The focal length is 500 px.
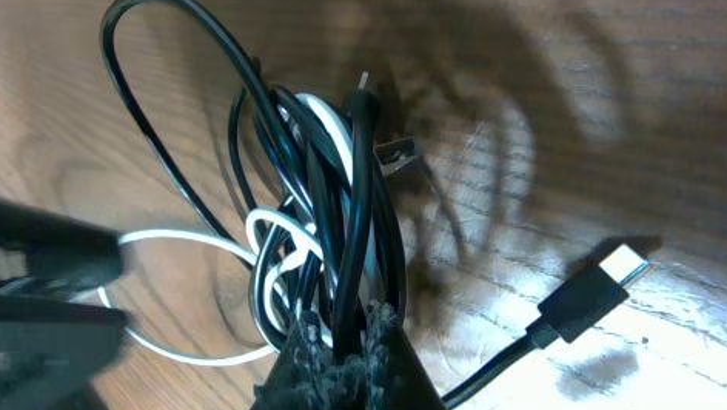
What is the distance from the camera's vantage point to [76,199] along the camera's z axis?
31.7 cm

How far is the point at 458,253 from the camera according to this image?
0.433ft

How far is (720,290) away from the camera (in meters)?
0.096

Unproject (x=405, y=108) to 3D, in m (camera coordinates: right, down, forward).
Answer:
(0.011, -0.026, 0.133)

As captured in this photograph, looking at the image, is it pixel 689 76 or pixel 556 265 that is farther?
pixel 556 265

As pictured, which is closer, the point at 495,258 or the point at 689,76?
the point at 689,76

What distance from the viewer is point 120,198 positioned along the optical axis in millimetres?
269

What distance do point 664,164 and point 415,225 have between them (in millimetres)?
62

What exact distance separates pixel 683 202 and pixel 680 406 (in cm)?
4.2

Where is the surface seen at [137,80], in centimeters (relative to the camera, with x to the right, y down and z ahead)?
(-10.8, -5.9, 23.1)

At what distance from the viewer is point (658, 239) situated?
0.101m

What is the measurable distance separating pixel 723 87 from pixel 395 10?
0.074 meters

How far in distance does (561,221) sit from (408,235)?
43 millimetres

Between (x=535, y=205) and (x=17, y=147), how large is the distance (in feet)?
1.399

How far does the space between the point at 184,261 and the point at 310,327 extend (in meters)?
0.163

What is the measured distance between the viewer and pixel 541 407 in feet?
0.411

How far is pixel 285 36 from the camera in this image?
159mm

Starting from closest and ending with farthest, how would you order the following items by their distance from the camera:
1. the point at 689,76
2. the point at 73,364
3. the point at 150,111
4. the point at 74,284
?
the point at 689,76, the point at 73,364, the point at 74,284, the point at 150,111

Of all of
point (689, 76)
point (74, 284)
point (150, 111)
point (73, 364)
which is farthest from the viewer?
point (150, 111)

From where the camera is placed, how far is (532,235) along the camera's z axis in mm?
118

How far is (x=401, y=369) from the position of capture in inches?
2.96

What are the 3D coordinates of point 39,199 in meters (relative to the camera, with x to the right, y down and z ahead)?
(-0.253, -0.004, 0.374)
